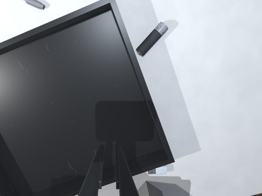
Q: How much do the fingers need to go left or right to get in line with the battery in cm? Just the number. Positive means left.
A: -5.7
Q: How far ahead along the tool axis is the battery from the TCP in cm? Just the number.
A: 14.3
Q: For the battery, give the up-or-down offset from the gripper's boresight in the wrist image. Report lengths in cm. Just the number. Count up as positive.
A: 7.9
